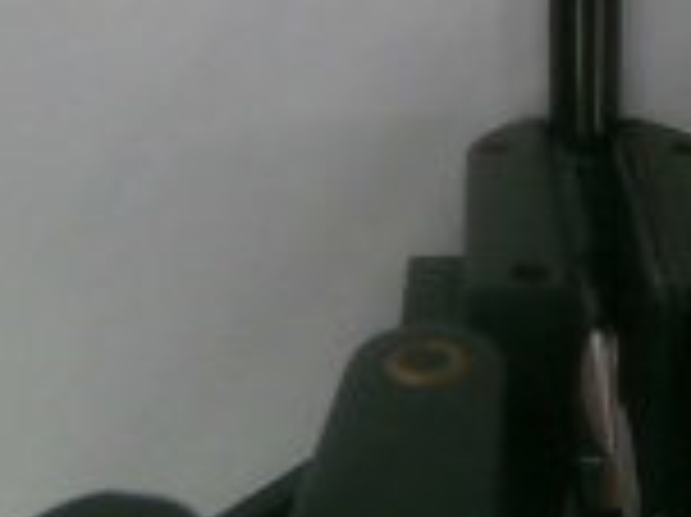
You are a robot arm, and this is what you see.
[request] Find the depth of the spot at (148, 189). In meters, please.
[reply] 0.112
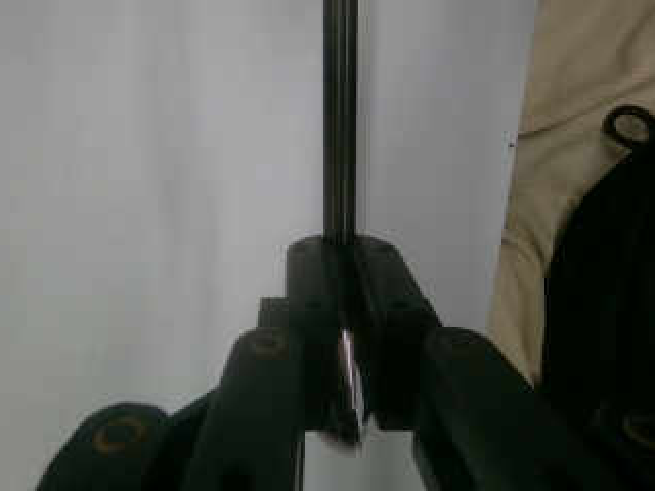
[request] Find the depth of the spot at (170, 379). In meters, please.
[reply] 0.168
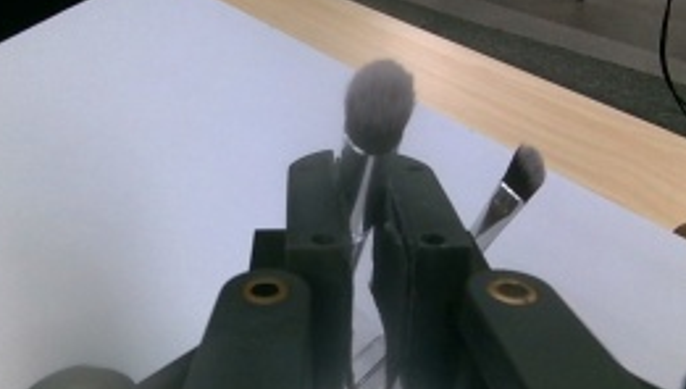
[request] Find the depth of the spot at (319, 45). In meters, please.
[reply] 0.495
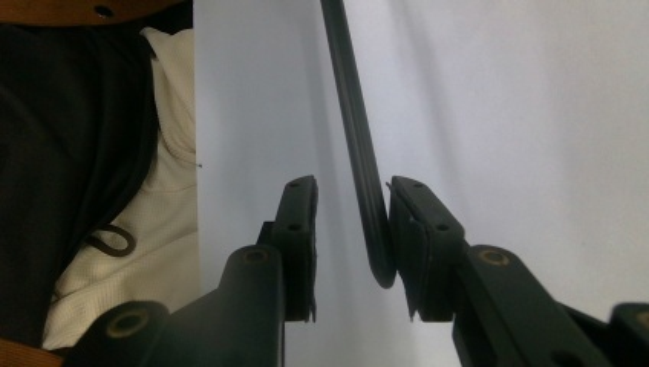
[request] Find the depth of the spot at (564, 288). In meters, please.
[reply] 0.143
